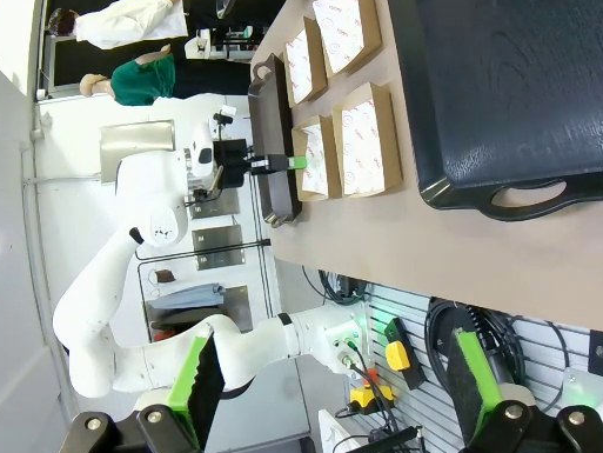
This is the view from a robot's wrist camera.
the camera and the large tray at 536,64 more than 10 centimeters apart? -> Yes
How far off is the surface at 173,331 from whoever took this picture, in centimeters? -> 394.9 centimeters
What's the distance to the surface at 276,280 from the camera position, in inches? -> 172.6 inches
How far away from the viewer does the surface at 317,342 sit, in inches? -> 40.5 inches
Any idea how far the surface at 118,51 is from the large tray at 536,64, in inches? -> 171.6 inches
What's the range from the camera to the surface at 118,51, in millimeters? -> 3781 millimeters
